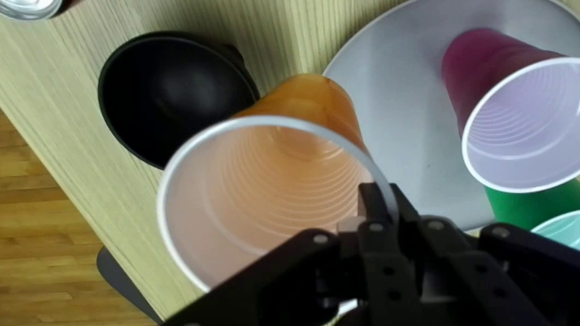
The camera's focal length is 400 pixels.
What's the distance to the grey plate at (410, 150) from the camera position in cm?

38.6 centimeters

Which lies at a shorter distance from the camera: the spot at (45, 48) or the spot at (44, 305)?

the spot at (45, 48)

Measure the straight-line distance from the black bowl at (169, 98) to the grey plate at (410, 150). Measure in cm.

22.9 centimeters

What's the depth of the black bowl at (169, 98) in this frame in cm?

35.1 centimeters

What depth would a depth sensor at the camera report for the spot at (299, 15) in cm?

31.9 centimeters

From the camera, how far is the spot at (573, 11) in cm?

28.8 centimeters

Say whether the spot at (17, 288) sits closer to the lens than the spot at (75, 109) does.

no

